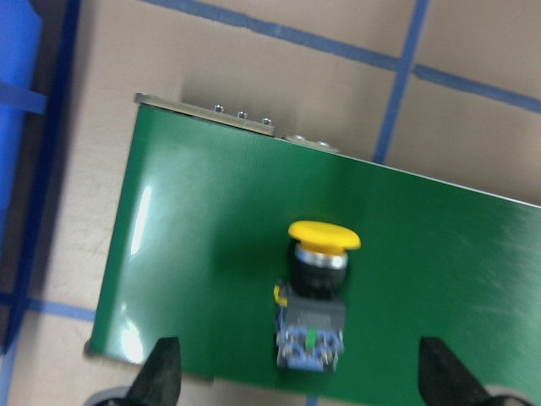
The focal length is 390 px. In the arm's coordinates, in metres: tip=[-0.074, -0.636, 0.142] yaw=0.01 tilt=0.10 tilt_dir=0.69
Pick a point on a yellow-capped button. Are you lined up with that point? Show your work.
Yellow-capped button: pixel (327, 238)
Going straight down, the gripper lands at: (288, 303)
Gap right in the image: about 0.023 m
Gap up in the image: about 0.035 m
Image right, in the arm's axes = (cos(yaw), sin(yaw)) = (cos(0.01), sin(0.01)) = (1.000, 0.010)
Image up, in the arm's axes = (-sin(yaw), cos(yaw)) = (-0.010, 1.000)
Move = gap right * image right + gap up * image up = 0.023 * (1.000, 0.010) + 0.035 * (-0.010, 1.000) = (0.023, 0.035) m
New position = tip + move = (-0.074, -0.636) + (0.023, 0.035) = (-0.051, -0.601) m
Length of the move = sqrt(0.023^2 + 0.035^2) = 0.042 m
Lined up (within 0.02 m)? 0.042 >= 0.02, so no
